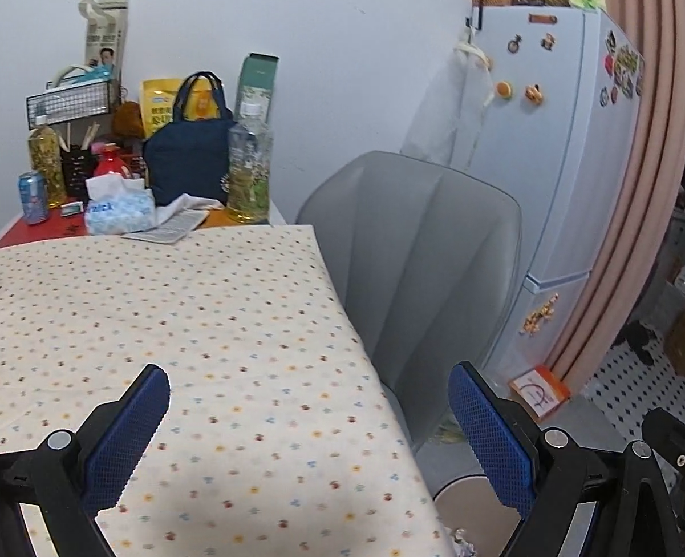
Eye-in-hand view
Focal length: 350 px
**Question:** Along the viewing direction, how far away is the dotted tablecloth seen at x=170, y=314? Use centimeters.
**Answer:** ~41 centimeters

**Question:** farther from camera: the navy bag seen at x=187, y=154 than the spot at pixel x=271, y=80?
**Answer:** Nope

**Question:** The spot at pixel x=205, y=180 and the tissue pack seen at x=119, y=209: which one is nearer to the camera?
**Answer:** The tissue pack seen at x=119, y=209

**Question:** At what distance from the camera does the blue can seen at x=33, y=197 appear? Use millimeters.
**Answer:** ~521 millimeters

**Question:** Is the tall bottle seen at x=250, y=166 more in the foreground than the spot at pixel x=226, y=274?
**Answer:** Nope

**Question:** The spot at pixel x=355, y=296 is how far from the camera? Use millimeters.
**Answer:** ~779 millimeters

